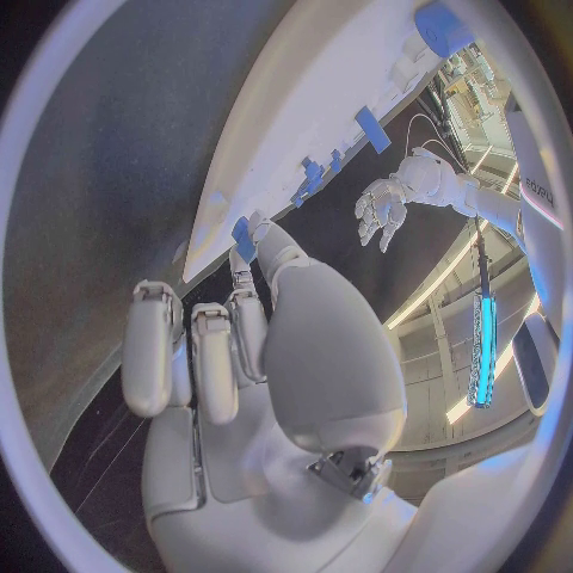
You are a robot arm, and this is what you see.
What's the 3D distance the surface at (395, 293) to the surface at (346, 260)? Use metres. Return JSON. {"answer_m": 0.513}
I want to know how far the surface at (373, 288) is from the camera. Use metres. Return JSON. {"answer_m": 1.157}
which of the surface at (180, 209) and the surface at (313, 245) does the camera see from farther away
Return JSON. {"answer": "surface at (313, 245)"}
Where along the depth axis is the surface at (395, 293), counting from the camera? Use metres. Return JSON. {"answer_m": 1.139}
